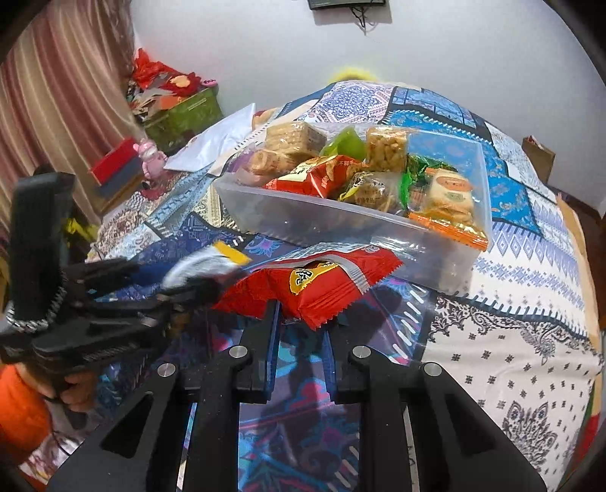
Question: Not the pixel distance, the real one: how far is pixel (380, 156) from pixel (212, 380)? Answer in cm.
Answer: about 25.2 cm

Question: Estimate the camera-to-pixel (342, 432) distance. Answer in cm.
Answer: about 11.4 cm

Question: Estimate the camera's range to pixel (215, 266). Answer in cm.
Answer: about 16.3 cm

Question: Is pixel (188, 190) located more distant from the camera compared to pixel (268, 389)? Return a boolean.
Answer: true

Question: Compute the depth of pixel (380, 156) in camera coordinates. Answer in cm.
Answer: about 23.0 cm

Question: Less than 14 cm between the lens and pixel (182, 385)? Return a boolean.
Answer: true

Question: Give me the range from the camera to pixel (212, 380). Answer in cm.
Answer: about 6.2 cm

